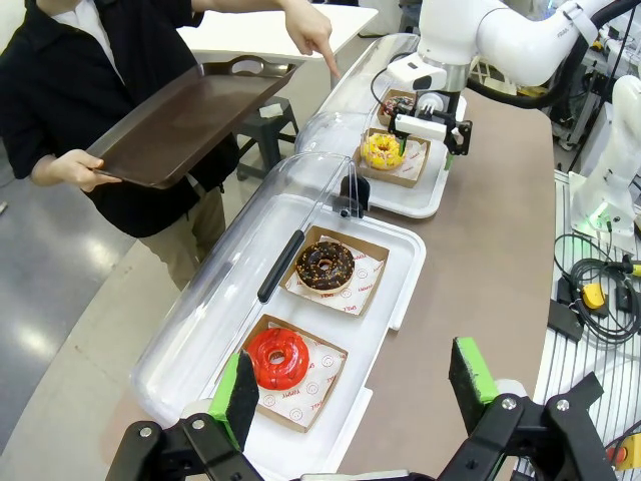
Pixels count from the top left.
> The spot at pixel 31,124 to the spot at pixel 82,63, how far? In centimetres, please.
13.5 cm.
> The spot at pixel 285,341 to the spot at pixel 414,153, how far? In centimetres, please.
51.6 cm.
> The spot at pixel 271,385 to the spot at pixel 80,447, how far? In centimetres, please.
134.6 cm.
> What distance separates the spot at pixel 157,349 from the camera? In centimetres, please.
51.3 cm.
